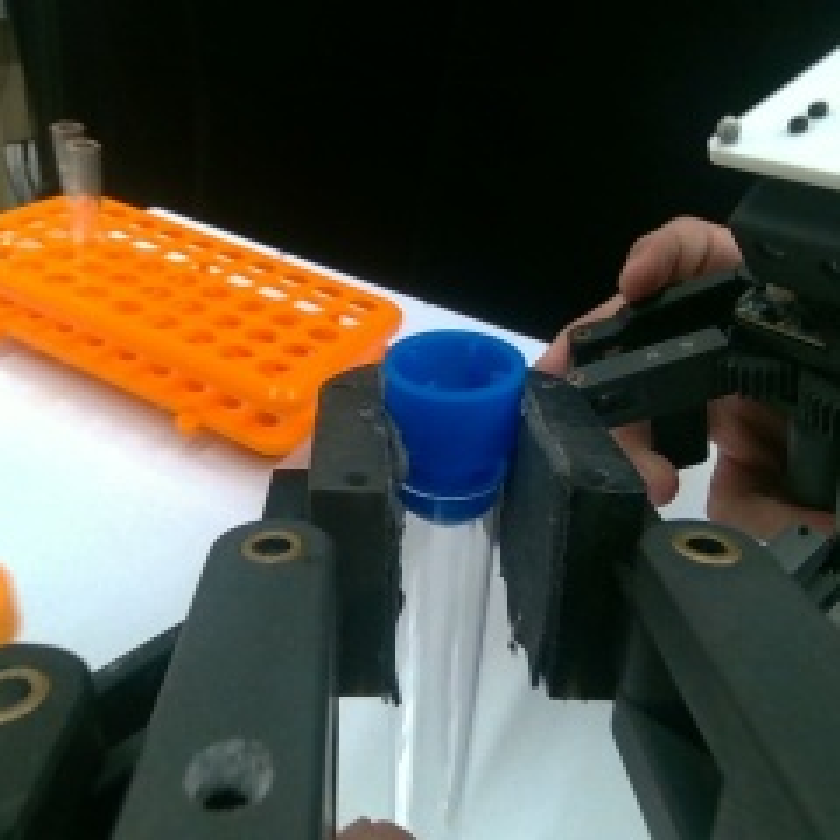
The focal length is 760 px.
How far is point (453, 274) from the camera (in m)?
1.12
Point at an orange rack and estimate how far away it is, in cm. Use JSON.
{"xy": [190, 320], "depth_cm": 38.1}
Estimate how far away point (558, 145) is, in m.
0.96
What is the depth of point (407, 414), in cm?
9.7
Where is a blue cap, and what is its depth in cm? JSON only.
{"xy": [453, 369], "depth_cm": 10.9}
